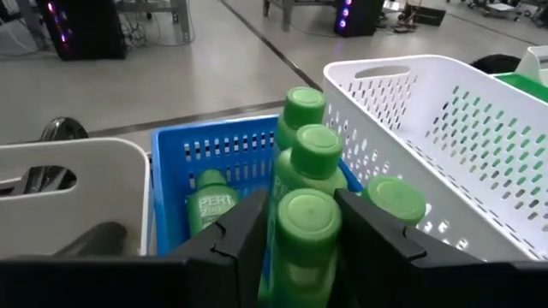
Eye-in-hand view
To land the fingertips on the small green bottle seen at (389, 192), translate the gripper 1.2 inches to the right, 0.3 inches up and 0.3 inches back.
